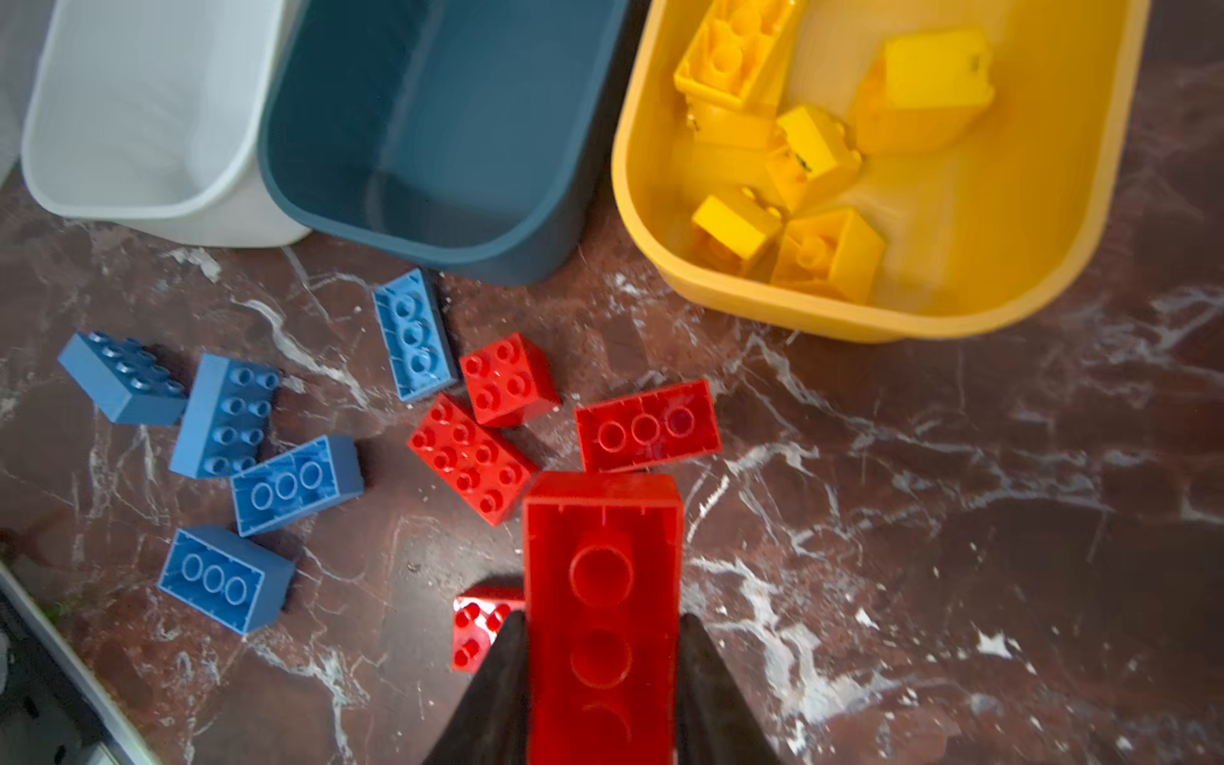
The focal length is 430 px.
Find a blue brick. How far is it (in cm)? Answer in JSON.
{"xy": [223, 575], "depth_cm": 23.3}
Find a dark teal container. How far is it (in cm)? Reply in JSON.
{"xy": [440, 118], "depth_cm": 26.5}
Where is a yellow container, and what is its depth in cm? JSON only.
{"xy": [988, 213], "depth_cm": 18.3}
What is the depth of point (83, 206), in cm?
24.8
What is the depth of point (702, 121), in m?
0.215
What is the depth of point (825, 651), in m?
0.194
